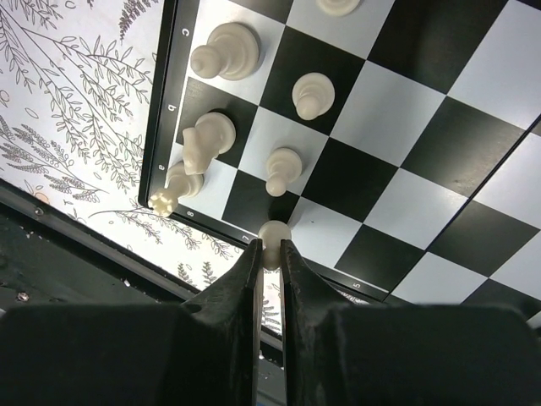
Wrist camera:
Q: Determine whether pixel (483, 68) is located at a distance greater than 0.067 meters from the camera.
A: Yes.
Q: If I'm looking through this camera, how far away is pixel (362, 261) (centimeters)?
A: Around 16.5 centimeters.
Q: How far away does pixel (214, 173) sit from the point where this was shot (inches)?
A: Around 6.2 inches.
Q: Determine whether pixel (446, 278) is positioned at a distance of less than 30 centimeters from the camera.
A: Yes.
